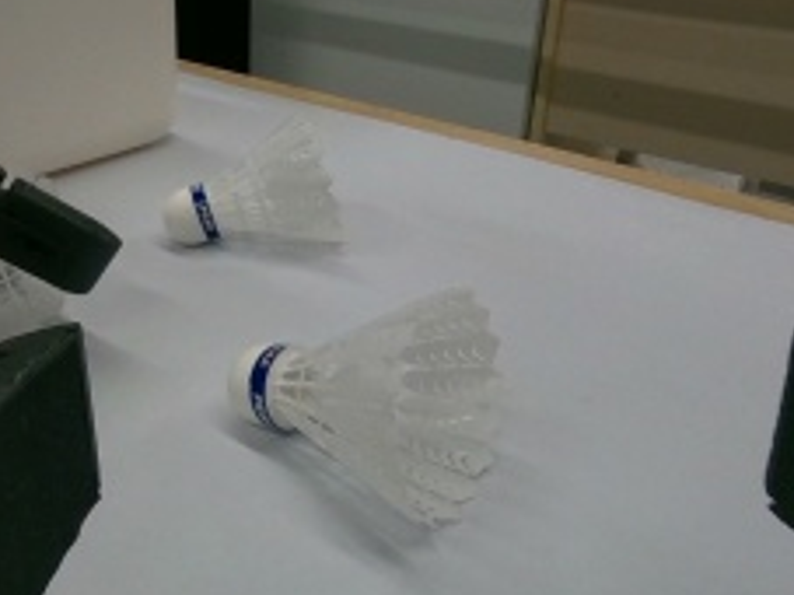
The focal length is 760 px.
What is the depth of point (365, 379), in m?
0.19
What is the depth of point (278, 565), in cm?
19.2
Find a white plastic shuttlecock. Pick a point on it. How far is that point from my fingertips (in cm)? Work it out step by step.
Where the fingertips would meet: pixel (422, 351), depth ≈ 11.2 cm
White plastic shuttlecock: pixel (386, 393), depth ≈ 18.7 cm
Forward = object depth − fingertip depth = 18.7 − 11.2 = 7.5 cm
Right of the fingertips ≈ -0.3 cm
Down from the fingertips ≈ 1.5 cm
Distance = √(forward² + right² + down²) = √(7.5² + (-0.3)² + 1.5²) = 7.7 cm
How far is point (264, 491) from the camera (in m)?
0.21
